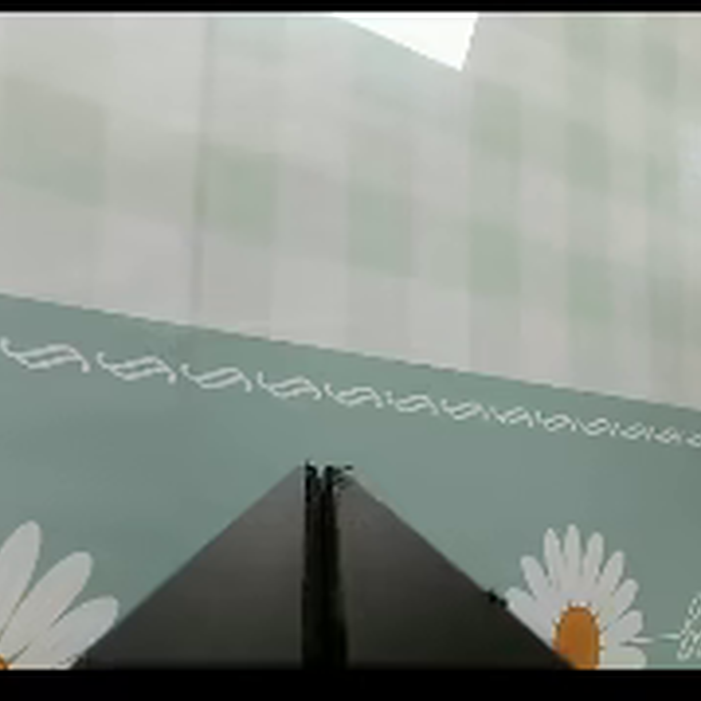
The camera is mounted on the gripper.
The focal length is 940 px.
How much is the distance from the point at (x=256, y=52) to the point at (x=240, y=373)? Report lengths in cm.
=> 13.8
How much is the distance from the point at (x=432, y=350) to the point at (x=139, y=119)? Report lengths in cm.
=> 17.2
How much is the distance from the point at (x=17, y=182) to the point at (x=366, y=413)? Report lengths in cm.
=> 17.4
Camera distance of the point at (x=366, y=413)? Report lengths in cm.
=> 41.4
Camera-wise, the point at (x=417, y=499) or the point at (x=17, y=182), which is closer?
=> point at (x=17, y=182)
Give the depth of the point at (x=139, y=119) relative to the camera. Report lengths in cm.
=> 35.8
